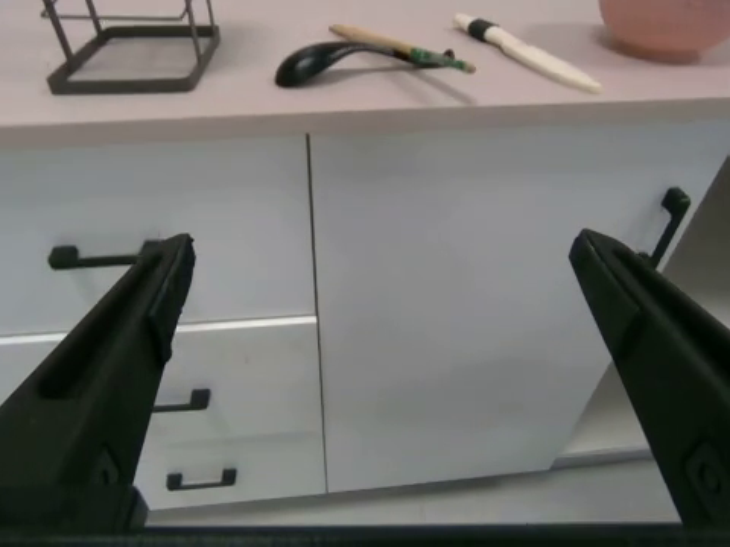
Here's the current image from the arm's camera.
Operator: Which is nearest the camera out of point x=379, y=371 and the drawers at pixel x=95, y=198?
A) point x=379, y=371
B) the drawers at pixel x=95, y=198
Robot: B
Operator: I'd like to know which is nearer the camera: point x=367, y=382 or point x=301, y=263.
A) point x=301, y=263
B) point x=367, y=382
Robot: A
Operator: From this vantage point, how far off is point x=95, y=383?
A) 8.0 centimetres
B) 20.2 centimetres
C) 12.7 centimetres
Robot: A
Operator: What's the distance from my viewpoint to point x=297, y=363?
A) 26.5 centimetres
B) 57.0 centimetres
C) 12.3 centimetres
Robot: B
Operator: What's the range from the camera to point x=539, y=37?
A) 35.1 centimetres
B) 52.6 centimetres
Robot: B
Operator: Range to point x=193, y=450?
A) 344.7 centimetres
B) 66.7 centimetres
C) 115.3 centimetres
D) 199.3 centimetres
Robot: B
